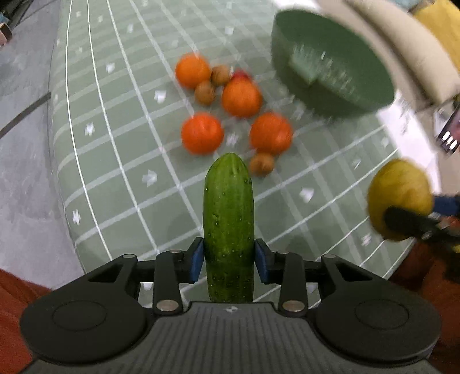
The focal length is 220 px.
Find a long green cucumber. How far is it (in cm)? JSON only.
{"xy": [229, 224], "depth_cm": 12.5}
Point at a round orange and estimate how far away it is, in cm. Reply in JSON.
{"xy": [241, 96], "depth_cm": 21.2}
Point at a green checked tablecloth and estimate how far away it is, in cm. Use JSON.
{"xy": [120, 161], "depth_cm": 21.3}
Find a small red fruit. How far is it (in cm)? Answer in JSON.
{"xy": [241, 75], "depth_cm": 23.3}
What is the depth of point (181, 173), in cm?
22.1
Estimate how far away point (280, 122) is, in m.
0.210
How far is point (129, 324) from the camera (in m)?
0.049
